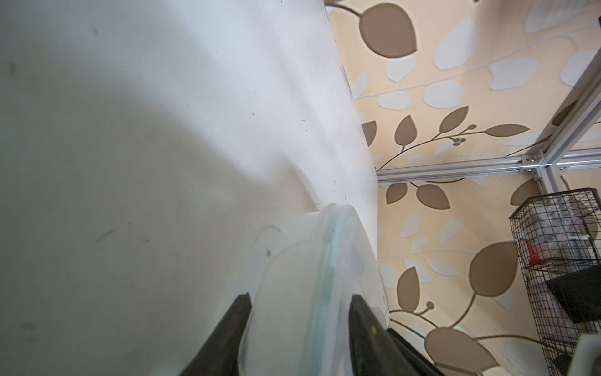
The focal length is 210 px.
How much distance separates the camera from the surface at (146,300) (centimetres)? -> It's 8.3 centimetres away.
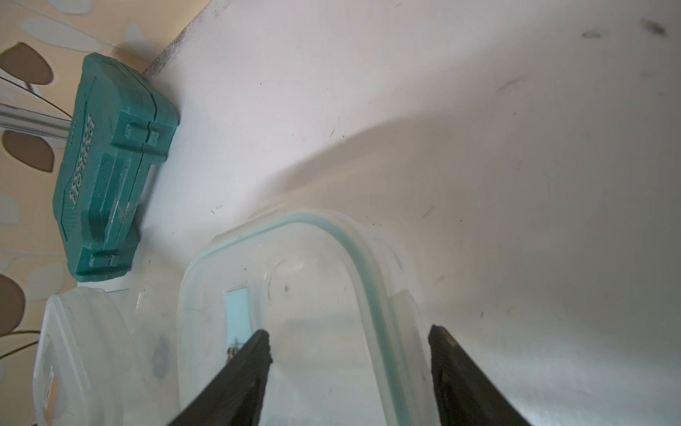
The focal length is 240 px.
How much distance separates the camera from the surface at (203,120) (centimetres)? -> It's 27.3 centimetres away.
